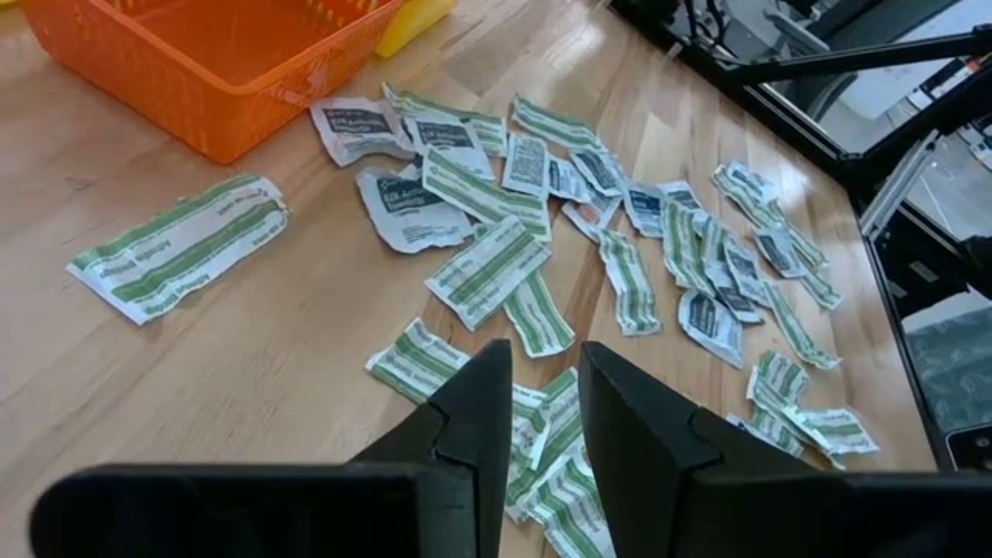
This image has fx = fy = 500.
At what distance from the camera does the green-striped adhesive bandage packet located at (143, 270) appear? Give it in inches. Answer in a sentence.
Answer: Seen from the camera, the green-striped adhesive bandage packet located at (143, 270) lies at a depth of 7.6 in.
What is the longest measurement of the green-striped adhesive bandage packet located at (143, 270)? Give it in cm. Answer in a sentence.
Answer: Judging from the image, the green-striped adhesive bandage packet located at (143, 270) is about 8.3 cm long.
